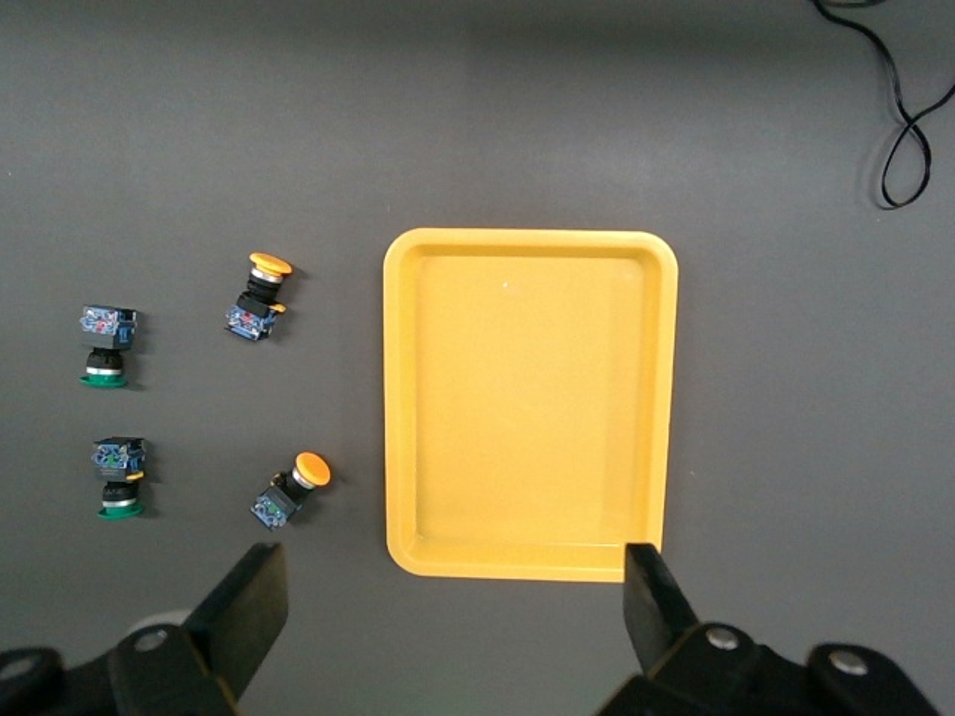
Question: Before the grasp: does the yellow tray at 528,339 fit within a 20 cm grip aperture? Reply YES or NO.
Answer: NO

Question: What's the as-the-crow-flies distance from the yellow tray at 528,339 to the yellow button at 314,469?
Answer: ~24.6 cm

Question: what is distance of the yellow button at 314,469 to the camera
Answer: ~56.7 cm

